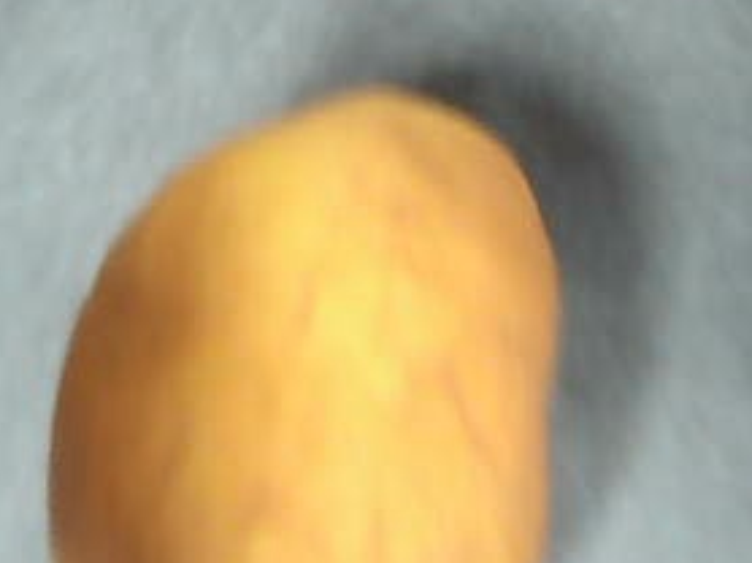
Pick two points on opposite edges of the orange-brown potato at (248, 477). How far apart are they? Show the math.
True size ≈ 5.6 cm
Endpoints: (54, 466), (545, 495)
Size in pixels = √((545 − 54)² + (495 − 466)²) = 492 px
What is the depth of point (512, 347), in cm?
13.7
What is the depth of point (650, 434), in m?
0.179
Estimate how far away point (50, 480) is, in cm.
14.3
